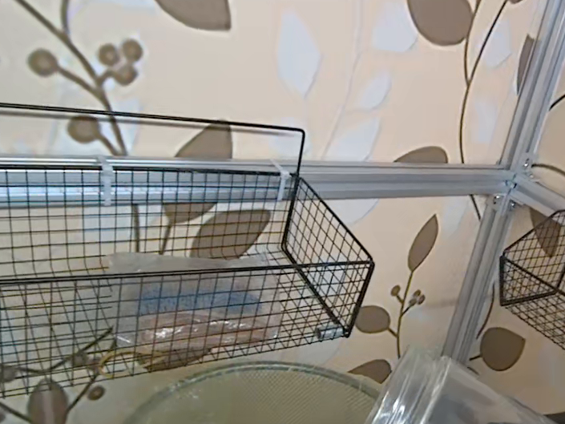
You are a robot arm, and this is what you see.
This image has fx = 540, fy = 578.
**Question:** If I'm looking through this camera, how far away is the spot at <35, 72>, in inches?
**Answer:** 19.2

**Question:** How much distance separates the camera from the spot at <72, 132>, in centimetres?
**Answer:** 51.0

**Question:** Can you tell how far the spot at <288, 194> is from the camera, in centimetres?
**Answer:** 58.4

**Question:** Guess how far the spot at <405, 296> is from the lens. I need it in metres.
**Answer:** 0.780

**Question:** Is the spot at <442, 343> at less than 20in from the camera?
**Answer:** No.

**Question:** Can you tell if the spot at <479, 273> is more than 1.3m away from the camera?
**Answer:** No.

